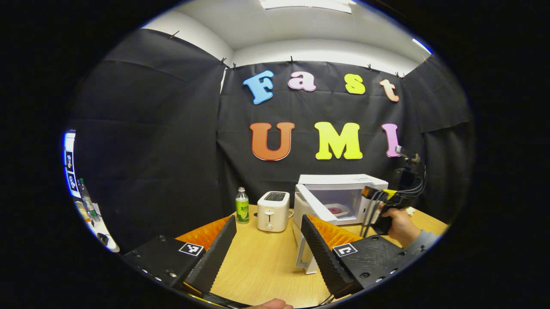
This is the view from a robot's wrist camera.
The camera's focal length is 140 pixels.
If you measured from the camera, would the spot at 237,128 or the white toaster at 273,210 be closer? Answer in a sentence.
Looking at the spot at 237,128 and the white toaster at 273,210, the camera sits closer to the white toaster at 273,210.
What's the spatial distance between the white toaster at 273,210 and the white microwave at 339,180? Reply in plain English.
Straight-line distance, the white toaster at 273,210 to the white microwave at 339,180: 345 mm.
distance camera the green-labelled bottle at 242,206
Answer in a sentence.
The distance from the camera to the green-labelled bottle at 242,206 is 567 mm.
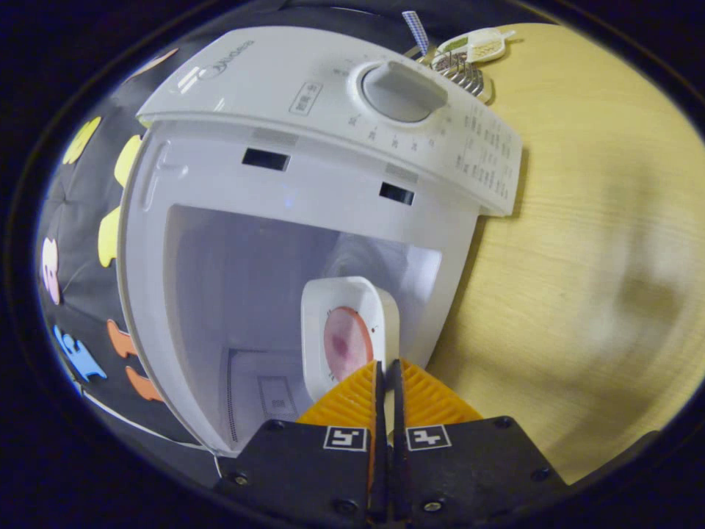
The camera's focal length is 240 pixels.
If you measured from the camera, would the spot at 439,164 or the small white dish at 348,330 be closer? Answer in a sentence.
Looking at the spot at 439,164 and the small white dish at 348,330, the camera sits closer to the spot at 439,164.
What's the spatial distance between the small white dish at 348,330 and the spot at 459,277? Reply in plain English.
Straight-line distance, the small white dish at 348,330 to the spot at 459,277: 105 mm.
distance camera the spot at 459,277
Answer in a sentence.
The distance from the camera to the spot at 459,277 is 175 mm.
